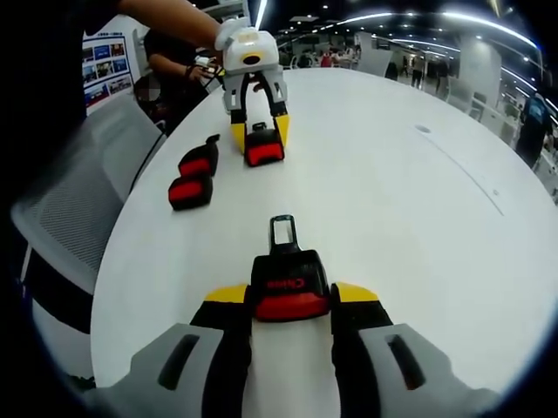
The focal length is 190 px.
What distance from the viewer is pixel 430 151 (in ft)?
0.842

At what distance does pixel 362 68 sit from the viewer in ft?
4.189

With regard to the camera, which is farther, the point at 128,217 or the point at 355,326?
the point at 128,217

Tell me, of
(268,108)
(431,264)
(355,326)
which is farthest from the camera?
(268,108)

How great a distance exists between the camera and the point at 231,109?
241mm

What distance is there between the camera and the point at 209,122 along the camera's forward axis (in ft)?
1.526

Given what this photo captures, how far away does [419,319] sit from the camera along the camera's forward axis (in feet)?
0.322

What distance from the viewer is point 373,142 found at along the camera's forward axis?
0.285 metres

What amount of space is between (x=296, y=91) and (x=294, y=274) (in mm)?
694

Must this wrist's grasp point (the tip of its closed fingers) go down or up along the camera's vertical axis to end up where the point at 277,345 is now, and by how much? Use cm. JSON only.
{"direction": "down", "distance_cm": 4.0}

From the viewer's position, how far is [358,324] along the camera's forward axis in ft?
0.210

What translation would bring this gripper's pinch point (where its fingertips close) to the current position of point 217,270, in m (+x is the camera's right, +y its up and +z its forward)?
(-0.065, 0.003, 0.030)

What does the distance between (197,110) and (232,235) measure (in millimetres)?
704

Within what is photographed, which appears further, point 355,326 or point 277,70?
point 277,70

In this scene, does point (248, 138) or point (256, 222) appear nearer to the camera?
point (256, 222)

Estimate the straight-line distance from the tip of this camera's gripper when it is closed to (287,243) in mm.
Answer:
41

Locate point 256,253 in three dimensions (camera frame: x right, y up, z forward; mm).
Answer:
(-25, -43, 165)

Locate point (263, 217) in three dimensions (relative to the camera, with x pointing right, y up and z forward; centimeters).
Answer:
(-2.1, -1.1, 19.4)

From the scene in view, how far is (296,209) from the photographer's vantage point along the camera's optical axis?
0.646ft

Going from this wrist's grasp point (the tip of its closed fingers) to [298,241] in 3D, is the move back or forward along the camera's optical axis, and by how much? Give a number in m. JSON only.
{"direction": "forward", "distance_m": 0.043}

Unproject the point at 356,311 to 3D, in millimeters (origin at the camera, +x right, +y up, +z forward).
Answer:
(35, -51, 74)

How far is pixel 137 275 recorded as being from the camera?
15.3 cm

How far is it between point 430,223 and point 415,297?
91 mm

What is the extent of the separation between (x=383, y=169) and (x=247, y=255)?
0.209m

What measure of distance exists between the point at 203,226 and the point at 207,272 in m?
0.058

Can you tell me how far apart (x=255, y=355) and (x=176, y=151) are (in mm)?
415

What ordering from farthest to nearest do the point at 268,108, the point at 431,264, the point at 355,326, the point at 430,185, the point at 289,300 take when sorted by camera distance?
the point at 268,108 → the point at 430,185 → the point at 431,264 → the point at 289,300 → the point at 355,326
